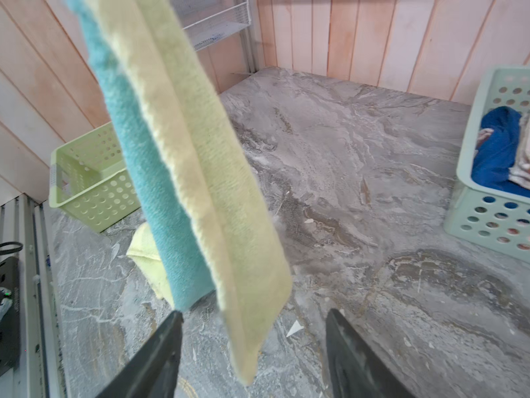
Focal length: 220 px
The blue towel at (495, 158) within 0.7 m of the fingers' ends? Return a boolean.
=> true
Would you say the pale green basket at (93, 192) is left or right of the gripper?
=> Left, judging by the image.
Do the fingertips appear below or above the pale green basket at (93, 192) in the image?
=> The fingertips appear below the pale green basket at (93, 192) in the image.
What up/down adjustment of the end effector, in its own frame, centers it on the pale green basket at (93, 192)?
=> Move the gripper 6.4 cm down.
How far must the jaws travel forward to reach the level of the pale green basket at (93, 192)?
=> 24.9 cm forward.
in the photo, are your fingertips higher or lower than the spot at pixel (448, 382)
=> The fingertips are higher in the photo.
